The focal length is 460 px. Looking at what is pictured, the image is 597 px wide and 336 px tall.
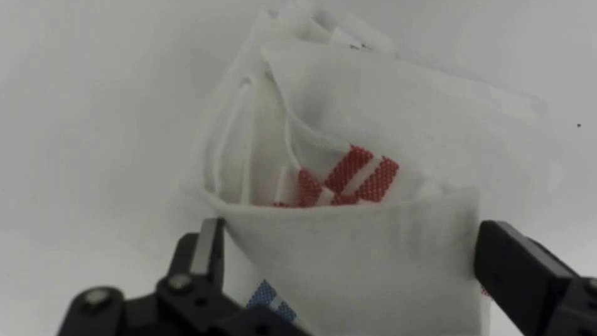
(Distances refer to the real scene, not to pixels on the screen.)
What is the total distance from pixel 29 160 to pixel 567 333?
0.29 metres

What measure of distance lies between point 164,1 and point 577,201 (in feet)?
0.83

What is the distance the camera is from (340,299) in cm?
17.1

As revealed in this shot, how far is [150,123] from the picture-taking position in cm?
26.8

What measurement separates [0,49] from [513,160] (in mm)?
293

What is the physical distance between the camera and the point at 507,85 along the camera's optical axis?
0.25 metres

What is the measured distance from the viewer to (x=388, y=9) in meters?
0.24

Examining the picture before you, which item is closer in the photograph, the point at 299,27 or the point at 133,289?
the point at 299,27

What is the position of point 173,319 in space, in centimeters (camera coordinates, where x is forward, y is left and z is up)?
(10.4, 2.9, -3.6)

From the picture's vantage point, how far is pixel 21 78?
0.865 ft

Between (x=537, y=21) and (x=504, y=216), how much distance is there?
0.10 m

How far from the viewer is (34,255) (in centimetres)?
30.3

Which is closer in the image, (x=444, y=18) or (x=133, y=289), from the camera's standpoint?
(x=444, y=18)

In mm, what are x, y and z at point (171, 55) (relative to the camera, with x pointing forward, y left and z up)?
(255, 71, 63)

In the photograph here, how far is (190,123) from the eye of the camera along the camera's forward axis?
266 mm

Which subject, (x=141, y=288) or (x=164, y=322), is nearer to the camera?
(x=164, y=322)

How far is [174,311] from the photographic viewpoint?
102mm
